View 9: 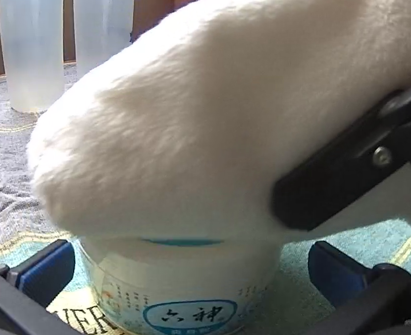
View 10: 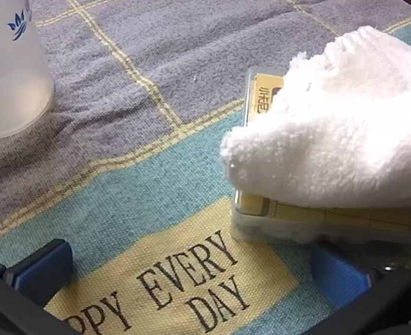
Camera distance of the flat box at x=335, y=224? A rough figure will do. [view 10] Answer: 14 centimeters.
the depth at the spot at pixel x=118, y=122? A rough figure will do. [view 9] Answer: 11 centimeters.
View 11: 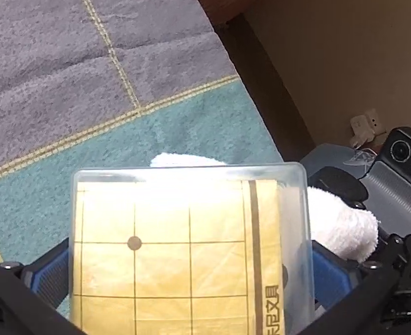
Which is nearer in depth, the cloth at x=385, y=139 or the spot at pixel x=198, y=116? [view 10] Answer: The cloth at x=385, y=139.
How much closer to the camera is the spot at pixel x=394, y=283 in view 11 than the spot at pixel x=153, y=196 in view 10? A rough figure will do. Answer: 8 centimeters.
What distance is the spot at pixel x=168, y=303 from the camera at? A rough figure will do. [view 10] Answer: 14 centimeters.
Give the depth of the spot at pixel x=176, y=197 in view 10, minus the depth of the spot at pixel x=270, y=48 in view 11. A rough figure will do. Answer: -105 centimeters.
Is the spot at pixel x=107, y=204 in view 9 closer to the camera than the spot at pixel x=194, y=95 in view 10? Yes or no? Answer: Yes.
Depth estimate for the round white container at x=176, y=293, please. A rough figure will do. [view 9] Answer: 13 centimeters.
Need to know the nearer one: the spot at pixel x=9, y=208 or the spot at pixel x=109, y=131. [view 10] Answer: The spot at pixel x=9, y=208.
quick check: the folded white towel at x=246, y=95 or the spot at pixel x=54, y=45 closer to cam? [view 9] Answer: The folded white towel at x=246, y=95.
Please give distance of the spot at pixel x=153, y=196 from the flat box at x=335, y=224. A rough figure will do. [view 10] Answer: 8 centimeters.
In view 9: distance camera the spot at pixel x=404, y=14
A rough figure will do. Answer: 9 centimeters.
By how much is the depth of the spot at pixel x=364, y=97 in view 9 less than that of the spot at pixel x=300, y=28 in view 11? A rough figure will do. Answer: 102 centimeters.
